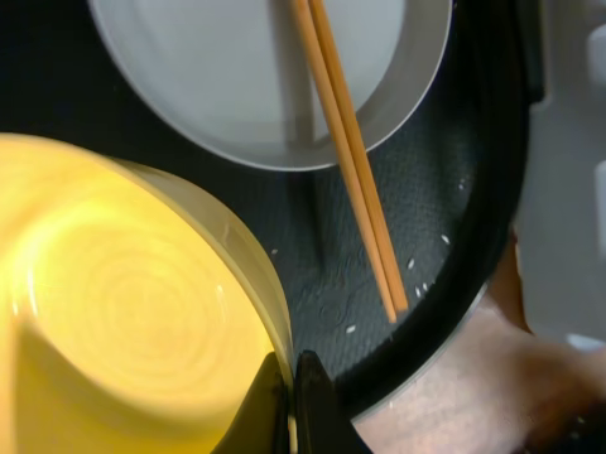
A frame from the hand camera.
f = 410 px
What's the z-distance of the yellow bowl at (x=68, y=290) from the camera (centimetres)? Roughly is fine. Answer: The yellow bowl at (x=68, y=290) appears at a camera distance of 14 cm.
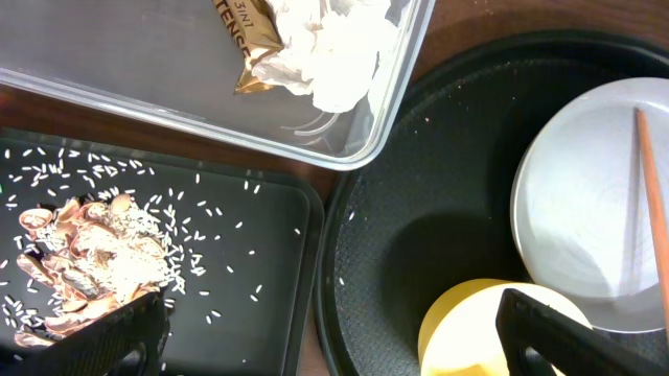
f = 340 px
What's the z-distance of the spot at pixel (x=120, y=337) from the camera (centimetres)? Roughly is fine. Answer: The spot at pixel (x=120, y=337) appears at a camera distance of 8 cm.
